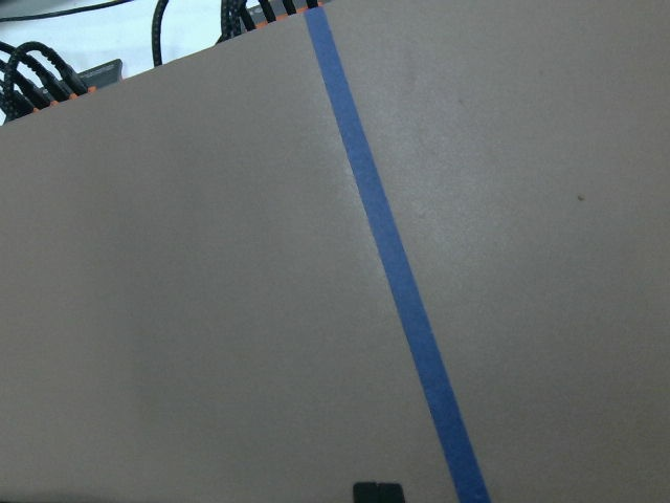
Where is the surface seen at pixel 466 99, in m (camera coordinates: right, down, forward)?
(0.057, -0.066, 0.213)

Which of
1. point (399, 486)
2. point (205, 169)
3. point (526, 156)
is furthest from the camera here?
point (205, 169)

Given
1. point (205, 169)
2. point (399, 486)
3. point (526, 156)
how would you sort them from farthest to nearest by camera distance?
point (205, 169) → point (526, 156) → point (399, 486)

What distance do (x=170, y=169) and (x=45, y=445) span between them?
130 mm

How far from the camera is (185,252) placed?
21.5 cm

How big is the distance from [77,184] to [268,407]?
0.474 ft

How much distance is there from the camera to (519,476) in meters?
0.165

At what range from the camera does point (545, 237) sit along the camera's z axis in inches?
7.43

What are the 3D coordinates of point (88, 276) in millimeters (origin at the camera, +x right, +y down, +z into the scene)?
(-113, 12, 220)

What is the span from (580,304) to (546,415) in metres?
0.042

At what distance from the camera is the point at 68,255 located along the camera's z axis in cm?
22.5

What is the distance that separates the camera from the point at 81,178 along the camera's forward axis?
0.237 metres

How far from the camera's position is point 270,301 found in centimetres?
20.1

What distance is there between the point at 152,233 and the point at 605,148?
0.647 ft

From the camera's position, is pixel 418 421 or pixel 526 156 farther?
pixel 526 156

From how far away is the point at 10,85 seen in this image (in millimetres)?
267

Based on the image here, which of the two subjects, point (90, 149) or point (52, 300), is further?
point (90, 149)

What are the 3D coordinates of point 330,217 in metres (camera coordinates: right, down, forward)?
(-0.003, -0.014, 0.208)

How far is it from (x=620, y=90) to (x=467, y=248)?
9.4 cm

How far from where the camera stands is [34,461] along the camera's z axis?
197 millimetres

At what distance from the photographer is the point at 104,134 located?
242 mm

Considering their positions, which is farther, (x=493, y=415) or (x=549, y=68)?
(x=549, y=68)

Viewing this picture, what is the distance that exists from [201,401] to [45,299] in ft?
0.300
